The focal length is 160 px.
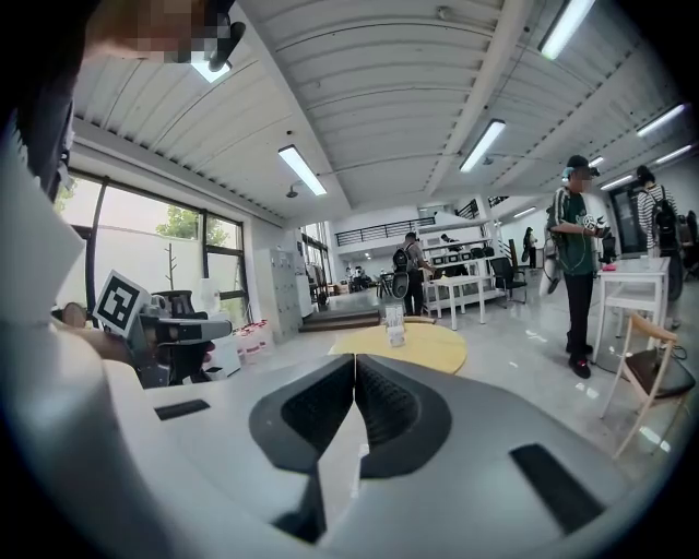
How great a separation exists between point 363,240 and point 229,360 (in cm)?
448.1

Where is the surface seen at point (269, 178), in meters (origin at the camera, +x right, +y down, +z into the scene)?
(-1.470, -1.664, 2.416)

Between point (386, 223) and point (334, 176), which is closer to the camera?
point (334, 176)

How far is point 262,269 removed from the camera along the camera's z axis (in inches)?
118.51

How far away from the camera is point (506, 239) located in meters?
4.025

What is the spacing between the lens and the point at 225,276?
2.721 m

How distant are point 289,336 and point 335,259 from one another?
288.2 cm

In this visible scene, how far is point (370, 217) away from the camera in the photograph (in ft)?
16.825

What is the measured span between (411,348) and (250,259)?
350.2 cm

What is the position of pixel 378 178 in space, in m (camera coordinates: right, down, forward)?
(0.474, -1.937, 3.012)

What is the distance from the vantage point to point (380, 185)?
3.287 m

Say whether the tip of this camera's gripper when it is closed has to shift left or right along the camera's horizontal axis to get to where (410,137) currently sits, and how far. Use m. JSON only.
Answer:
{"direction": "right", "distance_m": 0.810}

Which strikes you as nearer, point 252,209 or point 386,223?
point 252,209

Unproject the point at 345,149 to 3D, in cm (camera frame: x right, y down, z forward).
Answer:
(-13.4, -186.3, 208.8)

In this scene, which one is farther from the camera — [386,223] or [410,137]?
[386,223]

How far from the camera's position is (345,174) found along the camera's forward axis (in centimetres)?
273.6

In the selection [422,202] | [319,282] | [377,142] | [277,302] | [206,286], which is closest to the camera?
[206,286]

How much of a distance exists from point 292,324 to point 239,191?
113.64 inches

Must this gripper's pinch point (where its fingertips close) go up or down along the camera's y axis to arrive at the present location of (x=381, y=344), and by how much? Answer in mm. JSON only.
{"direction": "down", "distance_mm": 274}

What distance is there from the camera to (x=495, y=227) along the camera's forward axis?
3.257 meters

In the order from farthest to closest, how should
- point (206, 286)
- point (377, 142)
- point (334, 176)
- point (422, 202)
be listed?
point (422, 202)
point (334, 176)
point (377, 142)
point (206, 286)

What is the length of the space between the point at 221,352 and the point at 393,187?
436.9cm

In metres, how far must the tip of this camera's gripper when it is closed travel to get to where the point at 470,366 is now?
1.922

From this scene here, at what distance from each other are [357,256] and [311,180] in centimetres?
342.9

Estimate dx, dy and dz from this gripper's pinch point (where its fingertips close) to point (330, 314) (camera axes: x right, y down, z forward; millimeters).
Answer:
(-596, 936, 3889)

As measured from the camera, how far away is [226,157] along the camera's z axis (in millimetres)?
1641

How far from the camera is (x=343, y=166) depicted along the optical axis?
2.505 m
